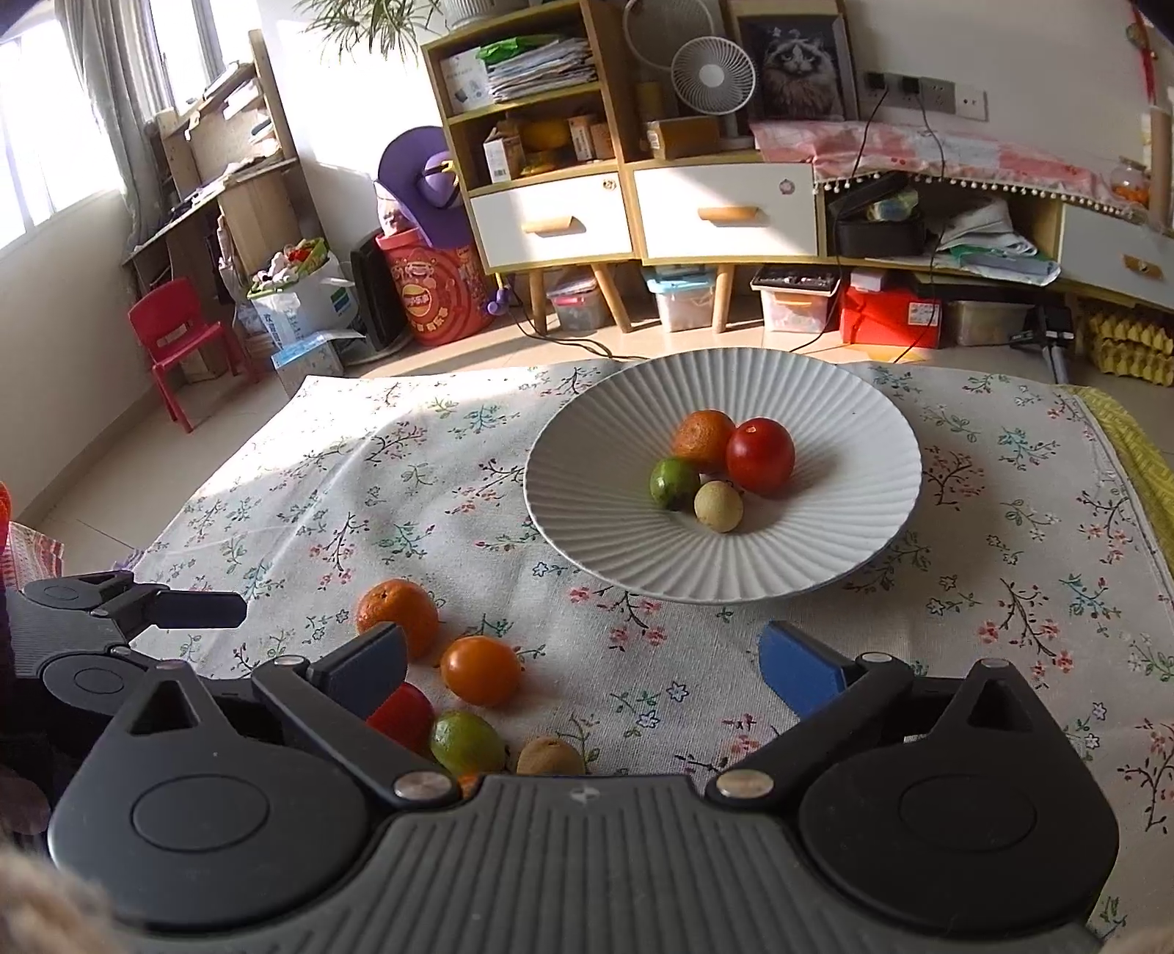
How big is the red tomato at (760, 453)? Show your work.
True size ≈ 4.0 cm
Endpoints: (747, 490), (773, 420)
Size in pixels = √((773 − 747)² + (490 − 420)²) = 75 px
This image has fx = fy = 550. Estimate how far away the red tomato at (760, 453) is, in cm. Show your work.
Depth = focal length × true size / size in pixels = 550 × 4.0 / 75 = 29.3 cm
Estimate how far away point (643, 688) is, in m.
0.22
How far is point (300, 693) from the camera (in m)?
0.07
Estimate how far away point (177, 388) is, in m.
1.95
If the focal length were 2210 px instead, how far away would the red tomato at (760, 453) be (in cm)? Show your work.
Depth = focal length × true size / size in pixels = 2210 × 4.0 / 75 = 117.9 cm
